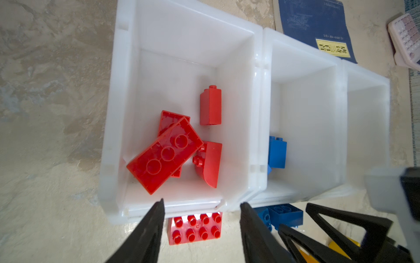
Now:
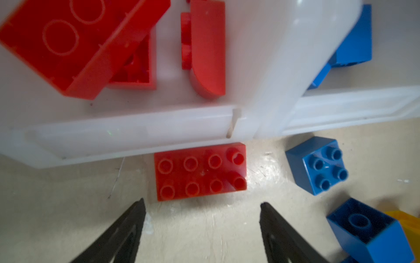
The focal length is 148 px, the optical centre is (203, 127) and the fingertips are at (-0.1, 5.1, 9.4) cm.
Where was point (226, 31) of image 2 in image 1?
[221, 157]
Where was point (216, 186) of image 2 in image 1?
[205, 235]
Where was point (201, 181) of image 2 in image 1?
[197, 233]
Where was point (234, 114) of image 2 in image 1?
[221, 201]
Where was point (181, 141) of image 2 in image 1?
[190, 210]
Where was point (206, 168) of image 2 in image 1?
[201, 225]
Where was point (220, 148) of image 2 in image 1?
[209, 213]
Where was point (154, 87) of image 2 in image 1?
[179, 176]
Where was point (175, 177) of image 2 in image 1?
[183, 230]
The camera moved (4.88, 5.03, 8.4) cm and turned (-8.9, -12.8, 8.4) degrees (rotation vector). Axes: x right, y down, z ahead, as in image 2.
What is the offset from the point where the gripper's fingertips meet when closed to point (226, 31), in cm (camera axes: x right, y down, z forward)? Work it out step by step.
In image 1: (221, 157)
Lens distortion: small, but non-square pixels can throw off triangulation
Estimated depth ≈ 8.1 cm
Right of the camera ≈ 1.3 cm
Down from the camera ≈ -4.9 cm
Offset = (right, down, depth) - fingertips = (1.3, -4.9, 8.1) - (-0.1, 5.1, 9.4) = (1.4, -10.0, -1.3) cm
If I closed now, would that point be between the fingertips? no
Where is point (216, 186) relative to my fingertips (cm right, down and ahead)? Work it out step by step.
In image 1: (205, 235)
Lens distortion: small
Corrected for the turn = (205, 235) rotated by (8.9, 12.8, -8.4) degrees = (250, 203)
Parallax in x = 250 - 216 = 34 px
Pixels from centre = 250 - 203 = 47 px
Depth = (focal length × move right - pixels from centre × move ahead) / parallax = (148 × 4.88 - 47 × 8.4) / 34 = (722.24 - 394.8) / 34 = 327.44 / 34 = 9.6 cm
Right of the camera ≈ 0.9 cm
Down from the camera ≈ 3.6 cm
Offset = (right, down, depth) - fingertips = (0.9, 3.6, 9.6) - (-0.1, 5.1, 9.4) = (1.0, -1.5, 0.2) cm
If I closed now, would that point be between the fingertips? maybe
